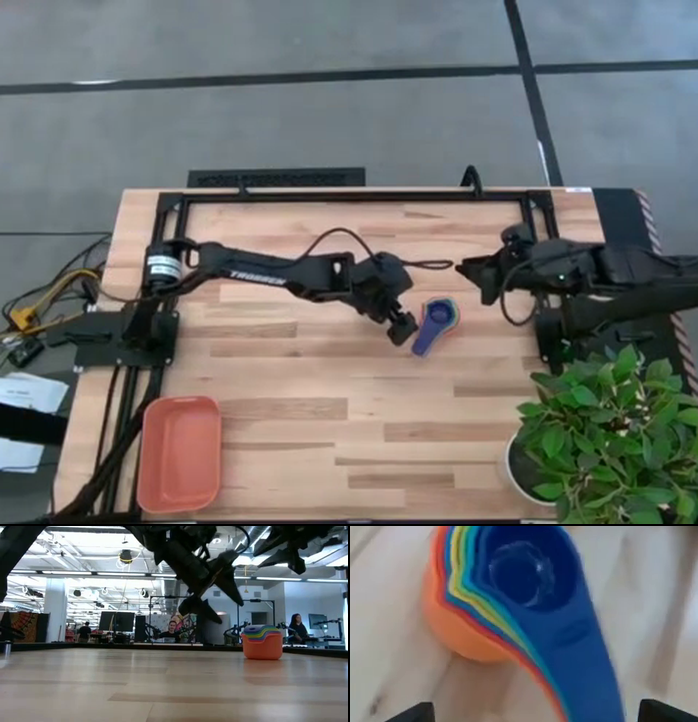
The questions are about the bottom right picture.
**For this image, determine the depth of pixel x=503, y=701. [inches] A rough figure will do.**
8 inches

**distance from pixel x=501, y=642 to pixel x=383, y=552 (inches)? A rough figure will do.**
4 inches

**Which is closer to the camera if you compare pixel x=383, y=552 and the dark blue cup near x=529, y=568?**
the dark blue cup near x=529, y=568

**Could you check which is nearer to the camera, pixel x=390, y=538 or pixel x=596, y=655?**
pixel x=596, y=655

